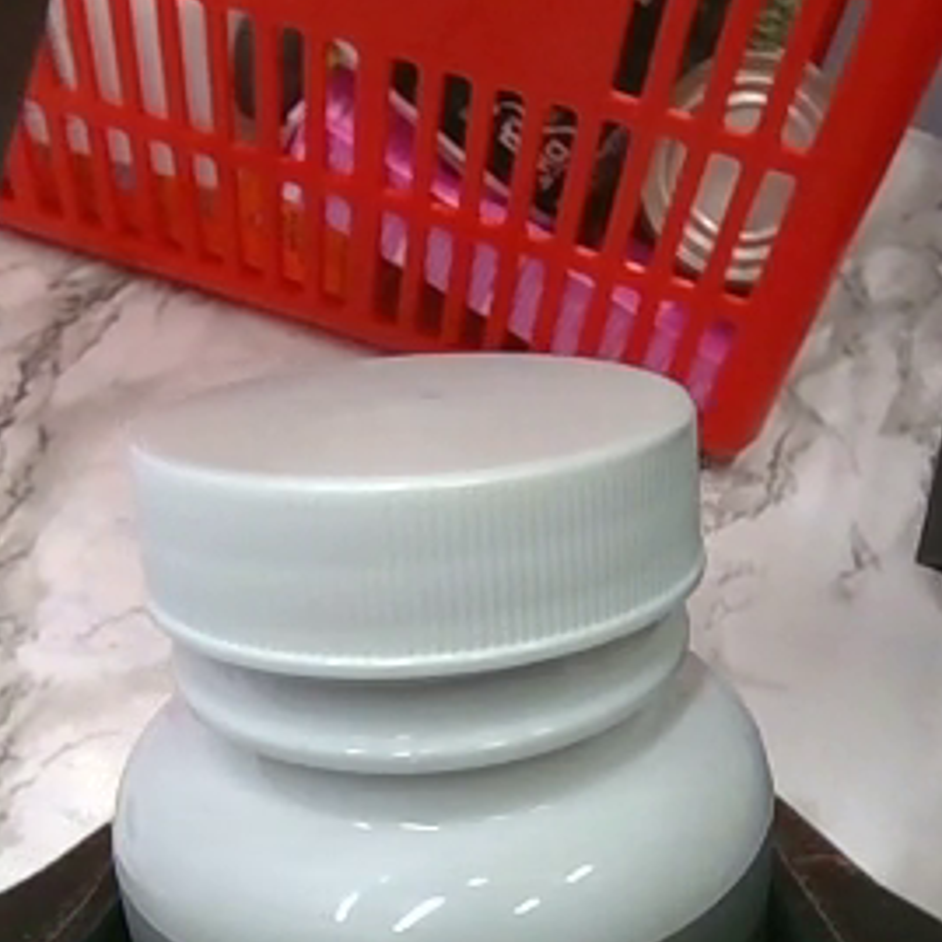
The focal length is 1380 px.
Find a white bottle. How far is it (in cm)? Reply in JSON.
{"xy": [446, 800], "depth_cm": 8.7}
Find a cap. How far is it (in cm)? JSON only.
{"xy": [418, 516], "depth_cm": 7.8}
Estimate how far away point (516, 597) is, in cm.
8.0
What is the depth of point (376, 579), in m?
0.079
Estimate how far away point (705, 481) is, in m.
0.447
